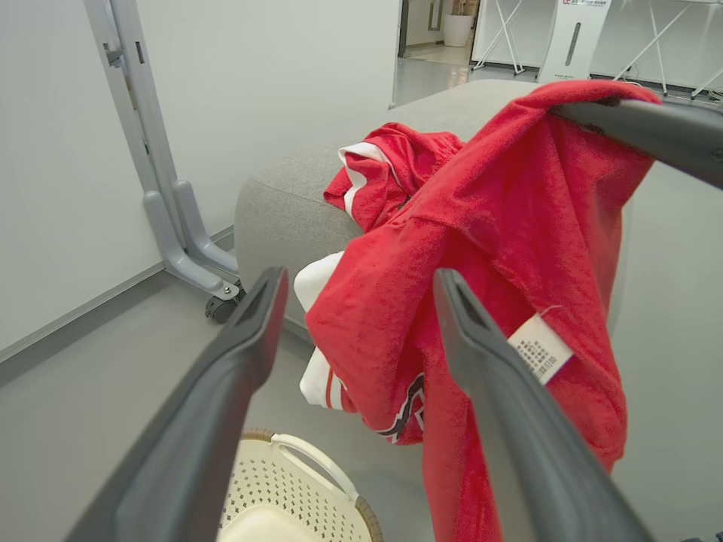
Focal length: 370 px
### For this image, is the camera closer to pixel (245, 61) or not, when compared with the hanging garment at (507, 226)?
no

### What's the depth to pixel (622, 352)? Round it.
28 in

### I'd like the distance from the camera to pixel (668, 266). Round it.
38 in

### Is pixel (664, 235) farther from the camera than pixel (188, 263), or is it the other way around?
pixel (664, 235)

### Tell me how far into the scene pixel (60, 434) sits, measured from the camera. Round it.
21 in

